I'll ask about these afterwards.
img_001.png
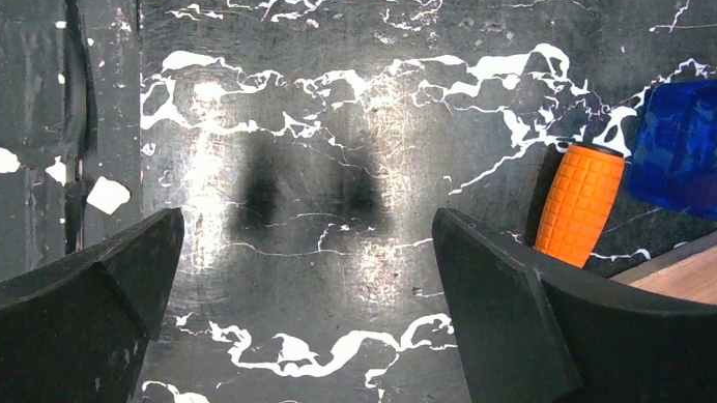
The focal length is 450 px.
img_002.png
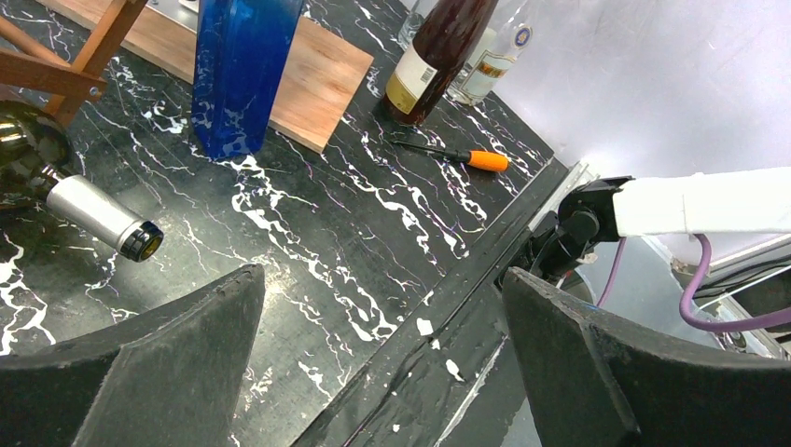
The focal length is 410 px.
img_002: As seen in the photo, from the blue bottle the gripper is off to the right.
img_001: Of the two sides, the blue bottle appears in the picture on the right.
